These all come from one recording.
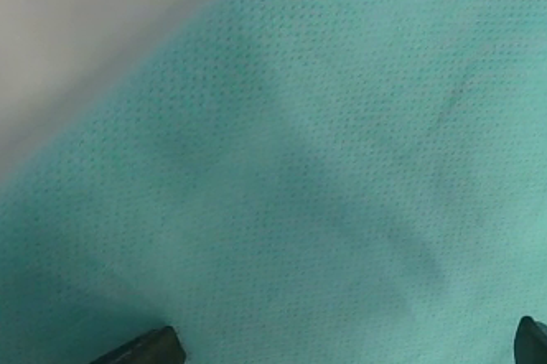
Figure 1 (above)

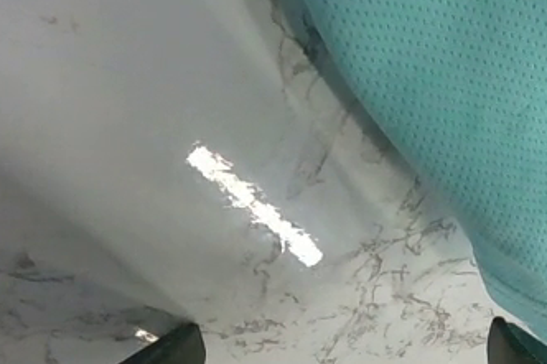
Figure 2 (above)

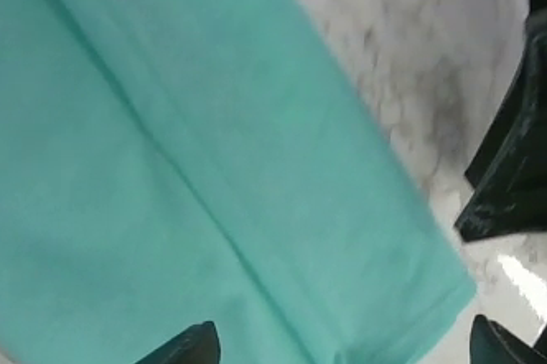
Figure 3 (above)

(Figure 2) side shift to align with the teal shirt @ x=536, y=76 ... right: 1.3 inches
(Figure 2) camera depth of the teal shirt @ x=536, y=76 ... 4.3 inches
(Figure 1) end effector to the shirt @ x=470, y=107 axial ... 1.7 inches
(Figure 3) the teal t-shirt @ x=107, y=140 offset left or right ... left: 4.1 inches
